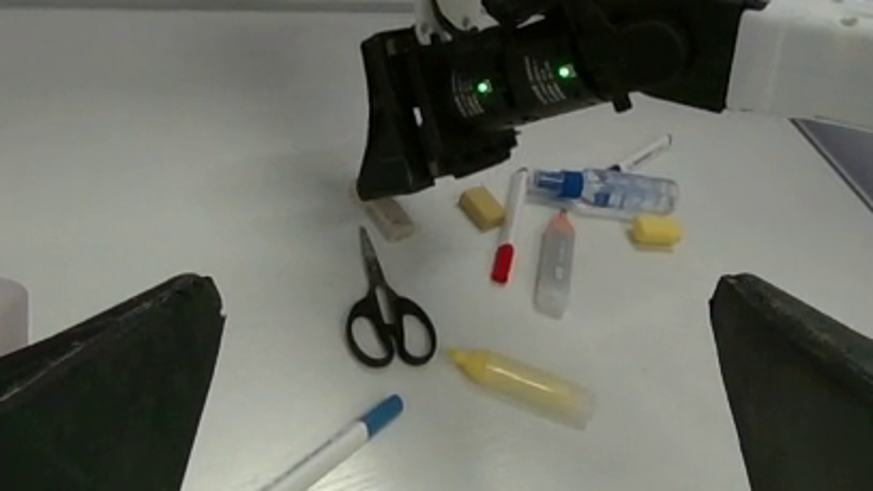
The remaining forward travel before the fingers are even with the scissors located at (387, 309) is 21 centimetres.
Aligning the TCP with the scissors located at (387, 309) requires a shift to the left.
